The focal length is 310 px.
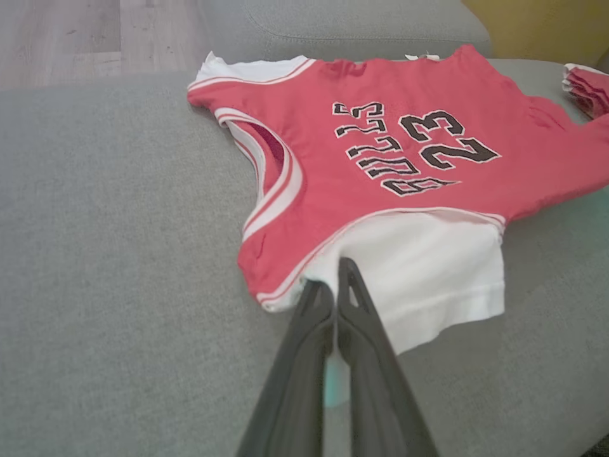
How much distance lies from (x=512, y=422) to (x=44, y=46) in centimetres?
140.6

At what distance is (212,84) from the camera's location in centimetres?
32.6

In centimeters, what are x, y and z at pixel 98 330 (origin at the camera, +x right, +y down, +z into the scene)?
(-12.7, 6.3, 19.7)

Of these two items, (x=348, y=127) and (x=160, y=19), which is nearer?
(x=348, y=127)

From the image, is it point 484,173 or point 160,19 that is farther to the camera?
point 160,19

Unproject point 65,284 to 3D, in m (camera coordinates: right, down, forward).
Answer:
(-0.156, 0.037, 0.211)

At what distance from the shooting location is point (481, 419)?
0.628 ft

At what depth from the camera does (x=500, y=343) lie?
0.714ft

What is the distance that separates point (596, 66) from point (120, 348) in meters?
1.15

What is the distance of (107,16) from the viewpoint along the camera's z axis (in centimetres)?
112.5

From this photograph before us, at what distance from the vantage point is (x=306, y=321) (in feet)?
0.25

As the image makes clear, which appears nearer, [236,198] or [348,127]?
[236,198]

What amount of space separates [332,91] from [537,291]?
0.947 feet

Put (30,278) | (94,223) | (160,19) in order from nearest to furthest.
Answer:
(30,278), (94,223), (160,19)

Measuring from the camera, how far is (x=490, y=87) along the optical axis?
1.318ft

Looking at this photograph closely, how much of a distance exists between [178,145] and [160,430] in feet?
0.73

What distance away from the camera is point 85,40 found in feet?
3.37

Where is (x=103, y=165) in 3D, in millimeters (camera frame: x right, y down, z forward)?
(-166, -52, 270)

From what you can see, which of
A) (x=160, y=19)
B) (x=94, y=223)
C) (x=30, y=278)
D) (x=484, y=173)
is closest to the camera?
(x=30, y=278)

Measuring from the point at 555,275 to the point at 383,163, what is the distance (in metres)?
0.19

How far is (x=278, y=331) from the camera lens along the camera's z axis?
0.672ft

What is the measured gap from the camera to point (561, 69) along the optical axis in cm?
53.8

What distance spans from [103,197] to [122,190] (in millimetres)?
14
